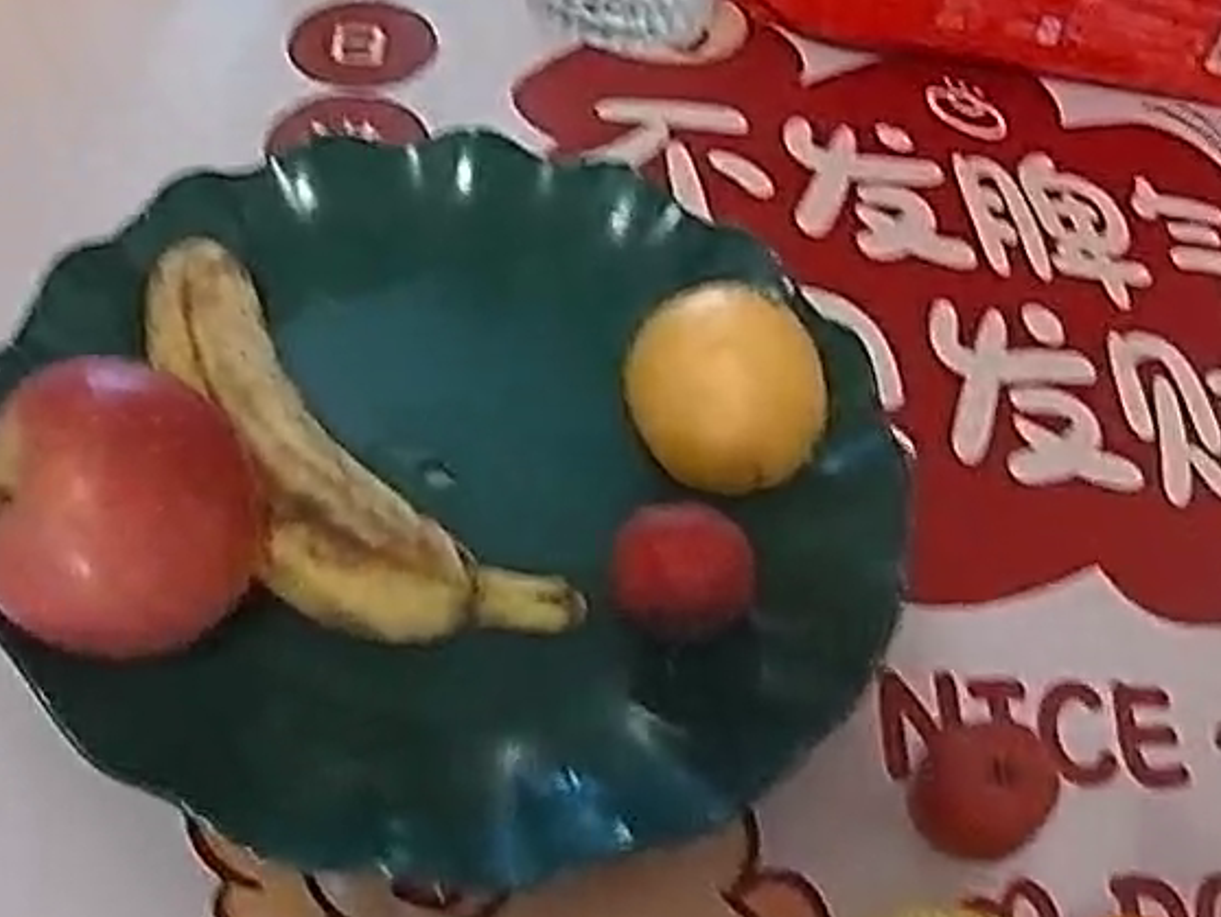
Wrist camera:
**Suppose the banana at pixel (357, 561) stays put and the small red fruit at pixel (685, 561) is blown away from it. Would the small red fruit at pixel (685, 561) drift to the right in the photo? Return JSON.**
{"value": "yes"}

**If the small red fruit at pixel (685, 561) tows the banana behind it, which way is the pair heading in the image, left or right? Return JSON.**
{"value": "right"}

